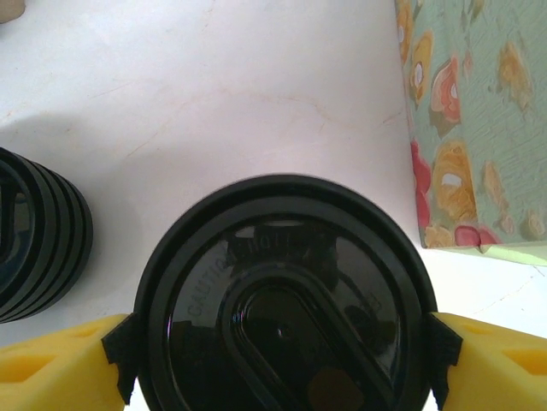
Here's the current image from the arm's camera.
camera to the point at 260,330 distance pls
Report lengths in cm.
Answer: Around 8.9 centimeters.
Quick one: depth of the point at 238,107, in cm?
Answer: Maybe 22.3 centimeters.
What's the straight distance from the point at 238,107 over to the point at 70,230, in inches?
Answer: approx 4.9 inches
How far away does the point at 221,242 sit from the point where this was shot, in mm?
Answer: Estimated at 94 millimeters.
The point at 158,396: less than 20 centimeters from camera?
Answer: Yes
